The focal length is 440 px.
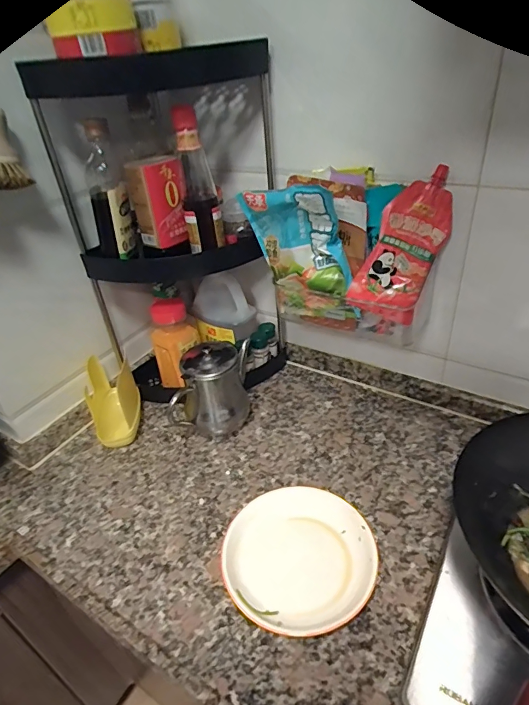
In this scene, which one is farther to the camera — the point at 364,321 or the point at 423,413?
the point at 423,413

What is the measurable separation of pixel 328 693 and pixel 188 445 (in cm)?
44.3

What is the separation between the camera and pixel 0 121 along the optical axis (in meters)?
0.608

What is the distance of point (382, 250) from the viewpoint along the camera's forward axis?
0.651 m

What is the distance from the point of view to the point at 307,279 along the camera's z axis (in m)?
0.693

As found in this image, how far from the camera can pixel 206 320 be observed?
2.979ft

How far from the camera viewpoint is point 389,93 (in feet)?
2.235

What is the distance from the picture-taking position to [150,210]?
28.83 inches

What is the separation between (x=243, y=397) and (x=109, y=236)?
1.236 ft

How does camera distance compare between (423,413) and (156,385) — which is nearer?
(423,413)

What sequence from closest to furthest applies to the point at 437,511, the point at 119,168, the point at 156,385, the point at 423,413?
the point at 437,511 → the point at 119,168 → the point at 423,413 → the point at 156,385

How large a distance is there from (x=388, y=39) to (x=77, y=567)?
0.903m

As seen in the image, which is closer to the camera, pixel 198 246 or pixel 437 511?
pixel 437 511

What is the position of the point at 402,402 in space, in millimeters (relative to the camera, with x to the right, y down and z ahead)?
(273, 99, 862)

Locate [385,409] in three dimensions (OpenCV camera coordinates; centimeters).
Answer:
(23.5, 11.1, 84.8)

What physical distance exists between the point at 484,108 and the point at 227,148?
1.446ft

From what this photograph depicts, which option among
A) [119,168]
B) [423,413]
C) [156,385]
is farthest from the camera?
[156,385]

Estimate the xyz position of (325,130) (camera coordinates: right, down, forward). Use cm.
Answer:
(10.5, -38.0, 74.6)

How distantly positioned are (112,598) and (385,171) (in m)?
0.755

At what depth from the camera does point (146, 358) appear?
0.989 metres

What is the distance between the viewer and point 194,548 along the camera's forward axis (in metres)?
0.642

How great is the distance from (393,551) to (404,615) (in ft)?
0.277

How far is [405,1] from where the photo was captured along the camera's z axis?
61.4 centimetres
